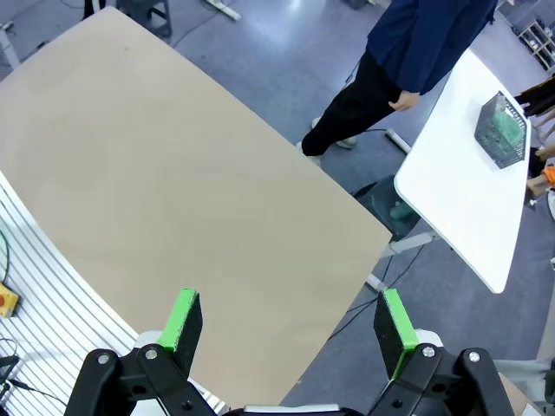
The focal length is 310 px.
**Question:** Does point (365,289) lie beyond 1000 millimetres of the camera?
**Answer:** Yes

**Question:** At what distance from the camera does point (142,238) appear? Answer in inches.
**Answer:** About 25.5 inches from the camera.

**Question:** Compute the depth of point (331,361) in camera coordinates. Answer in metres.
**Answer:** Estimated at 1.546 metres.

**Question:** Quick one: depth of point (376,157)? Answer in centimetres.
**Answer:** I'd estimate 201.7 centimetres.

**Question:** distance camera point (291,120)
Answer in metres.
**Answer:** About 1.925 metres.

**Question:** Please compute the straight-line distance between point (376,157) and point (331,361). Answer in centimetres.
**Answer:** About 131.6 centimetres, straight-line.

